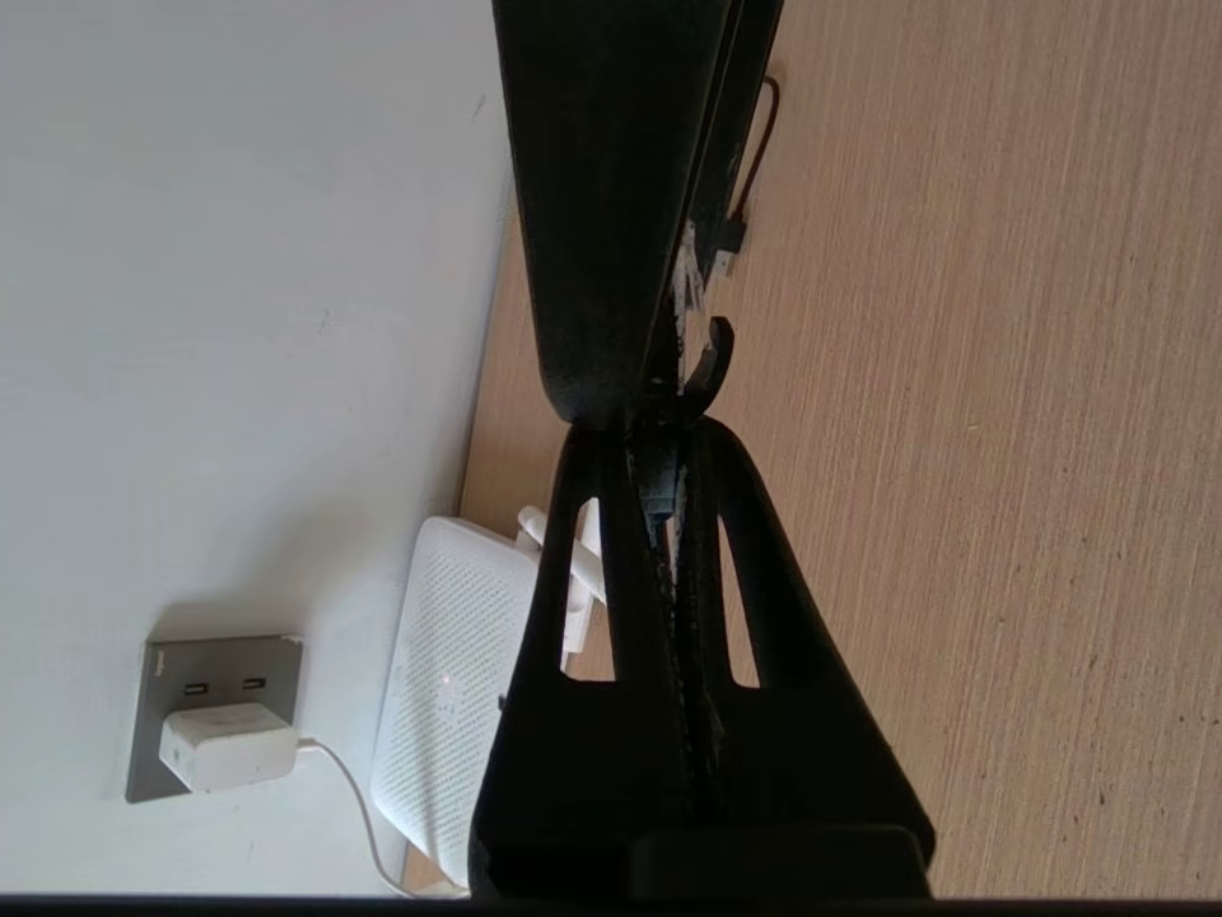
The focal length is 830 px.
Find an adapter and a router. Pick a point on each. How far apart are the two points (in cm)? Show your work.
Adapter: pixel (224, 744), depth ≈ 42.8 cm
Router: pixel (444, 688), depth ≈ 49.3 cm
Gap across the image ≈ 10.6 cm
Depth gap = 49.3 − 42.8 = 6.5 cm
Straight-line distance = √(gap across the image² + depth gap²) = √(10.6² + 6.5²) = 12.4 cm
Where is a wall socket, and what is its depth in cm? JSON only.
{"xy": [152, 715], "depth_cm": 43.4}
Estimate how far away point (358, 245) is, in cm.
48.8
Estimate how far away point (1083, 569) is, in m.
0.306
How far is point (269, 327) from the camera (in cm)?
45.8
